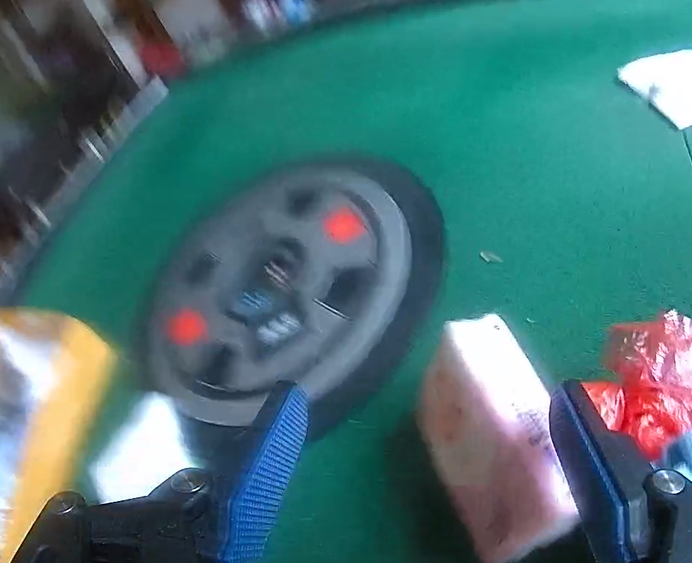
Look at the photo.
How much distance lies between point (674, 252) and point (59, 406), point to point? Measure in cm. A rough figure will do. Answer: It comes to 36 centimetres.
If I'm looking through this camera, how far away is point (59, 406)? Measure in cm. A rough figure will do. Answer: 25 centimetres.
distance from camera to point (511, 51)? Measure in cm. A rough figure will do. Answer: 32 centimetres, roughly.
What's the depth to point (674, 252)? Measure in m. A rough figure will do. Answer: The camera is 0.17 metres from point (674, 252).
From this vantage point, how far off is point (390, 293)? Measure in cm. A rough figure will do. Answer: Looks like 23 centimetres.
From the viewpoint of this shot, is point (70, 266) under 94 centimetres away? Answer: yes
